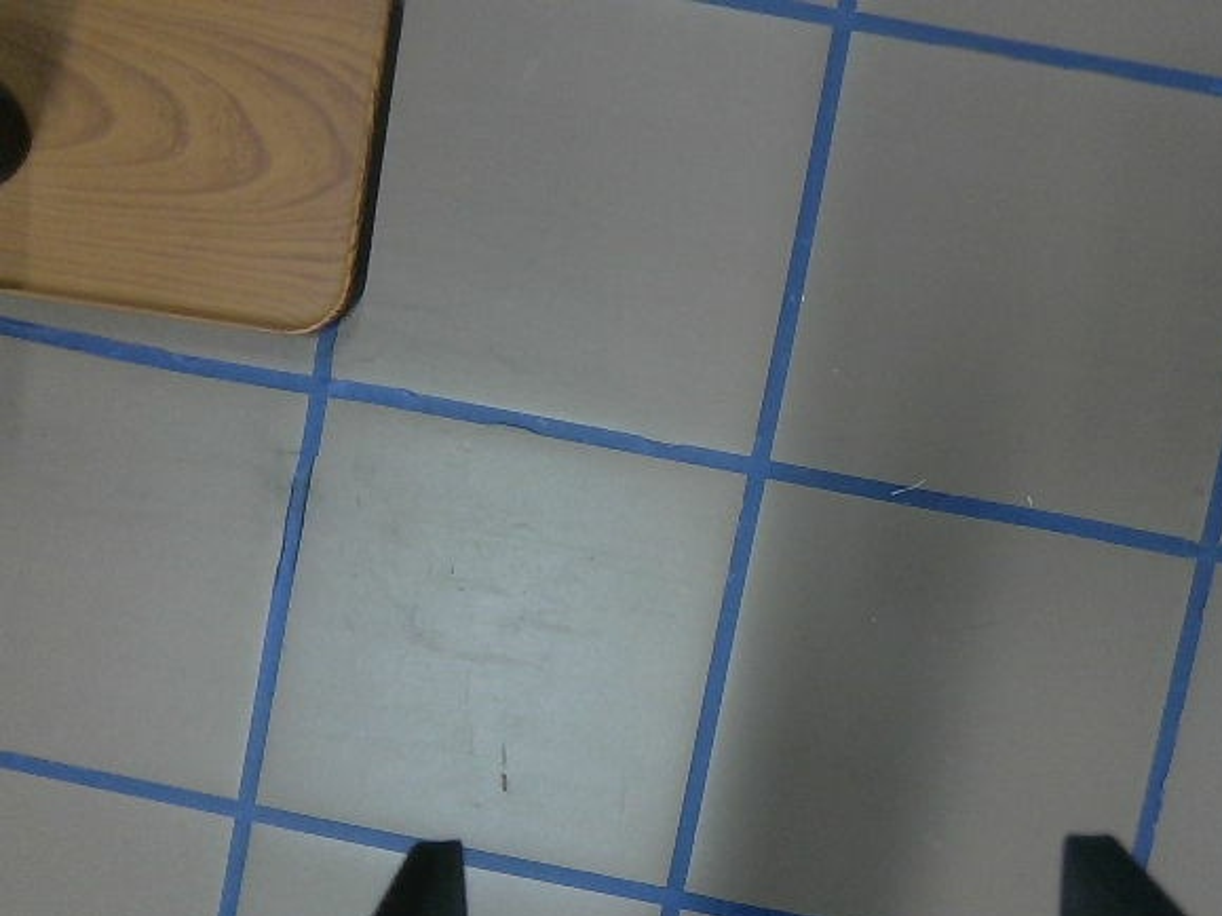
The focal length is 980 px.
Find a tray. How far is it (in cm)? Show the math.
Pixel: (191, 150)
Edge pixels: (20, 166), (374, 166)
Size in the image = 374 - 20 = 354 px
Actual size: about 19.7 cm
Depth = focal length * actual size / size in the image = 980 * 19.7 / 354 = 54.5 cm
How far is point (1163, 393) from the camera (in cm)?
51.4
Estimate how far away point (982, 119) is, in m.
0.512
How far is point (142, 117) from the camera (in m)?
0.526
